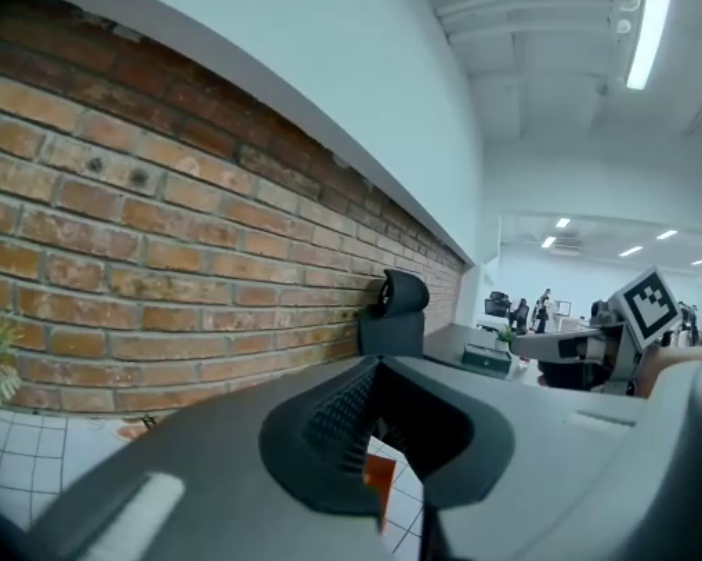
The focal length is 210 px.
[request] I want to know how far the spot at (336, 295) is from the camera.
[reply] ~68 centimetres
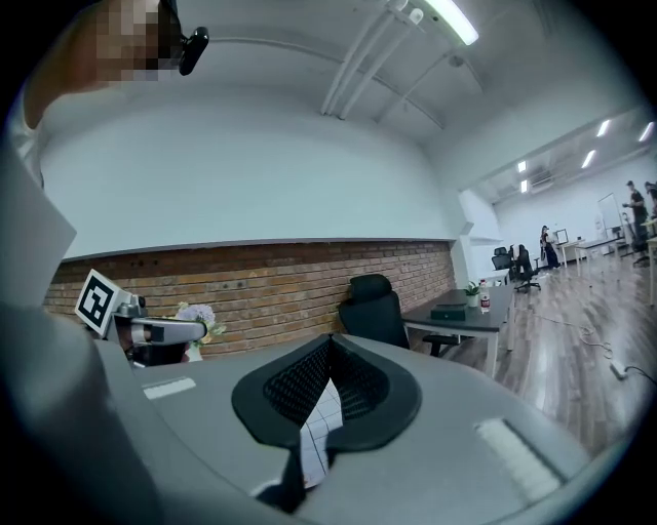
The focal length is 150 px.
[request] I want to know how far the spot at (358, 229) is from the camera.
[reply] ~109 centimetres
